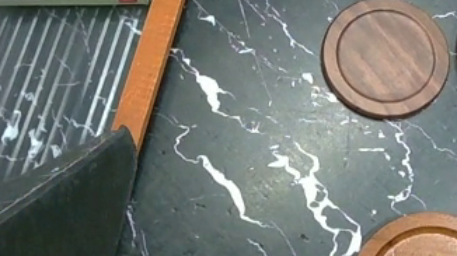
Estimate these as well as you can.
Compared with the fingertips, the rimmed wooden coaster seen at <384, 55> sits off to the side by 5.9 centimeters right.
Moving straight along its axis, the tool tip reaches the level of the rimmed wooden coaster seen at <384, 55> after 18.1 centimeters.
